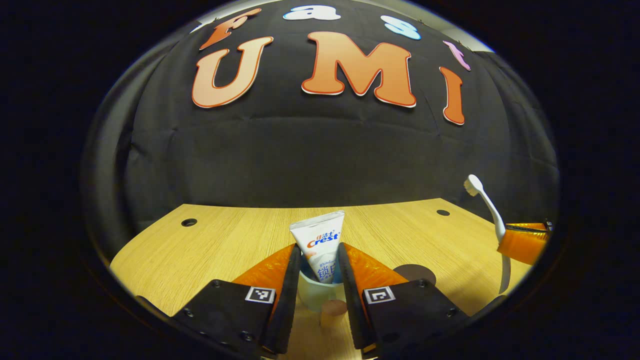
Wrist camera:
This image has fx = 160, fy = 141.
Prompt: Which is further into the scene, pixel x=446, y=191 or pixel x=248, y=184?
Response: pixel x=446, y=191

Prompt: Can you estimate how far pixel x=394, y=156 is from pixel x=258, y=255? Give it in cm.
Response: 51.8

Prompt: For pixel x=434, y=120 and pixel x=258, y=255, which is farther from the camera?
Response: pixel x=434, y=120

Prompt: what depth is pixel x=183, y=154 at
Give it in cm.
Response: 42.3

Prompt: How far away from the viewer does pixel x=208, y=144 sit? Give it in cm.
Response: 42.5

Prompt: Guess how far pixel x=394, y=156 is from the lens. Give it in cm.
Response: 49.4

